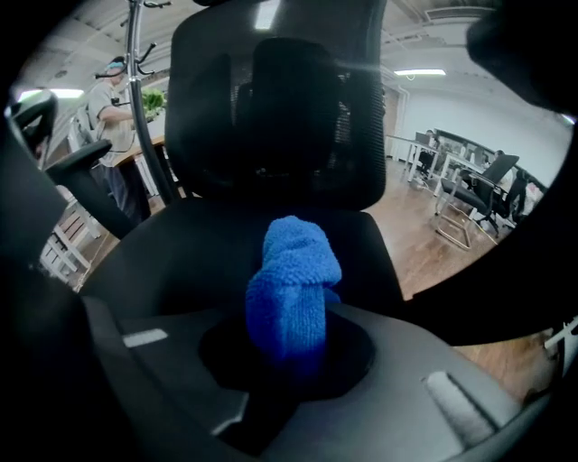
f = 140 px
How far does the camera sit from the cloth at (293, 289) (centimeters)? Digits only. 6.5
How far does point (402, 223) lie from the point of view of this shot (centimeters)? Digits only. 104.5
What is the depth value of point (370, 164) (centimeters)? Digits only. 18.7
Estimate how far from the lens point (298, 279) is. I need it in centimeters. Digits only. 6.6
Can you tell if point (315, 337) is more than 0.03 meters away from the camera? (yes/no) yes
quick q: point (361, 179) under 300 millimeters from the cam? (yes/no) yes
